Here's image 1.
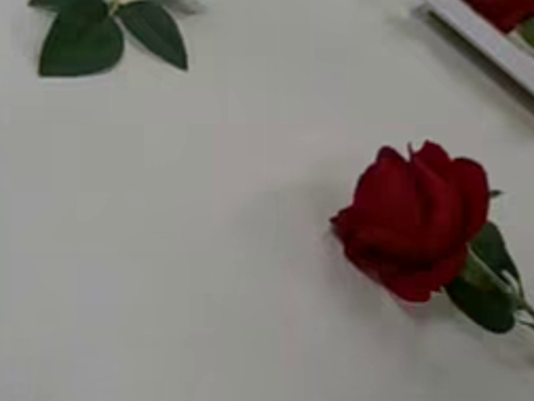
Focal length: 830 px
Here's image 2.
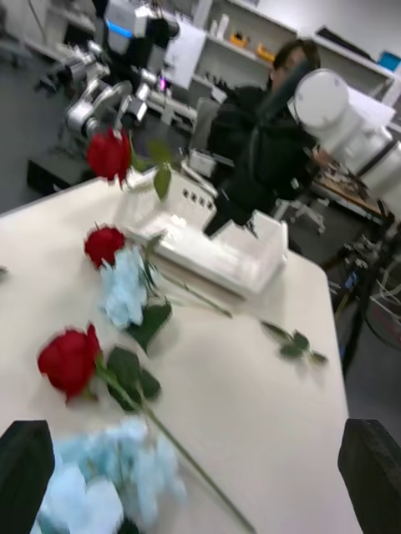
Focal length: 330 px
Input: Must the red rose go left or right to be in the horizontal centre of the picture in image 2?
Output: right
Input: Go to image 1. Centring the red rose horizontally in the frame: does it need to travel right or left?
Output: left
